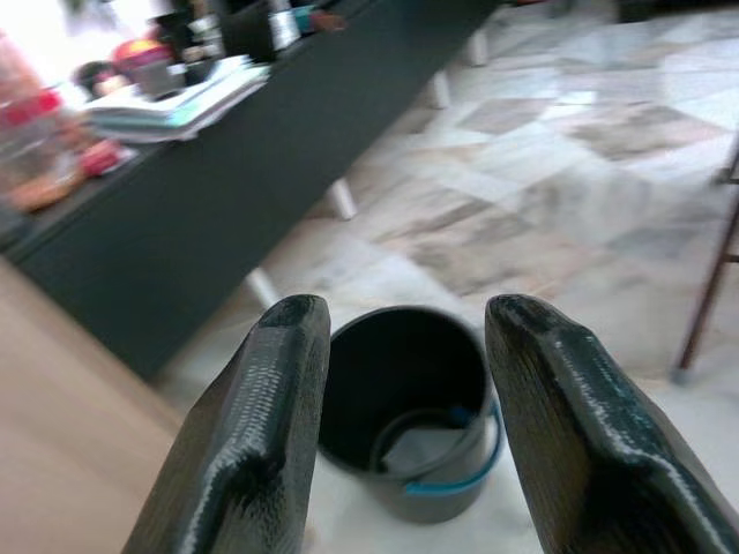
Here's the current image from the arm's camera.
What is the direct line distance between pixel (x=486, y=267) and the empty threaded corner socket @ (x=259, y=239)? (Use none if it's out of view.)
none
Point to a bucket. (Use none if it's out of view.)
(x=409, y=428)
